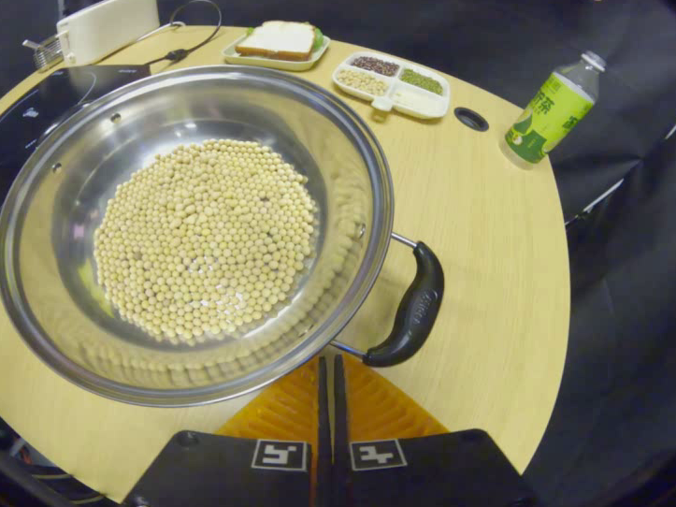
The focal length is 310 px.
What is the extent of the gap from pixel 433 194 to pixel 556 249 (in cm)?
16.9

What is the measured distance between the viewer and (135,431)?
0.139m

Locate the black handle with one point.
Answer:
(412, 306)

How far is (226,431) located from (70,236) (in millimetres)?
213

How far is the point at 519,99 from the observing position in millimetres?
518

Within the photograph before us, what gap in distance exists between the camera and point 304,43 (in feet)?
1.113

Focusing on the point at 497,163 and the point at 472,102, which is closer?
the point at 497,163

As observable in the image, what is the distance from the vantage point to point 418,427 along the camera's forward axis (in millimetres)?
83

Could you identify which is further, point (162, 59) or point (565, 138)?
point (565, 138)

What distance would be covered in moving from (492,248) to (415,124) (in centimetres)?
19.5

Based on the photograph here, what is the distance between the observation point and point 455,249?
10.07 inches

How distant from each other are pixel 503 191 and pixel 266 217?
26.6cm

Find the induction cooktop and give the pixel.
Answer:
[7,151]

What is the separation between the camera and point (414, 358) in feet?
0.676

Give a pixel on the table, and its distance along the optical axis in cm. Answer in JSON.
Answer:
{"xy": [473, 209], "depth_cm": 28.2}

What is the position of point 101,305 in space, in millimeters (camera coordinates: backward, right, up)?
(-162, -167, -44)

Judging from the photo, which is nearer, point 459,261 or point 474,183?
point 459,261

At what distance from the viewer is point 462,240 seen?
0.857 feet

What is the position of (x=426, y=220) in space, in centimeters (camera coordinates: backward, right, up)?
(-26.5, 8.2, 3.4)

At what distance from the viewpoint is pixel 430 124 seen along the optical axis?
1.109 ft
